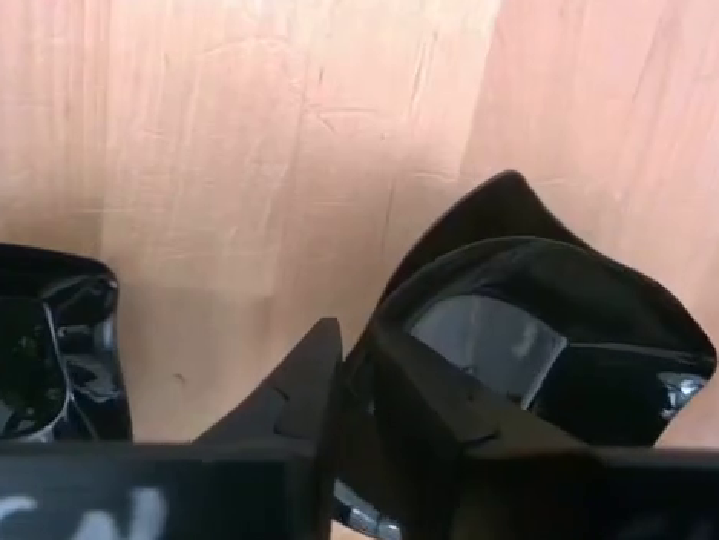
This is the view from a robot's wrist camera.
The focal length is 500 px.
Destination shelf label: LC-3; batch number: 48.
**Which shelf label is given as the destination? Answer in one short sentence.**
The destination shelf label is LC-3.

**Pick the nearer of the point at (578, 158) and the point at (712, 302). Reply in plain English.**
The point at (578, 158), I think.

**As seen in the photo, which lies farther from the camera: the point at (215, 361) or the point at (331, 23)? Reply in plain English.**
The point at (215, 361) sits farther back.

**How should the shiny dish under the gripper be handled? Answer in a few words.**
Grip the rim gently.

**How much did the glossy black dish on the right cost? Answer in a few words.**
Can't tell from the photo.

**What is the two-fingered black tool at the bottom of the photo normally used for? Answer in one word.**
Gripping

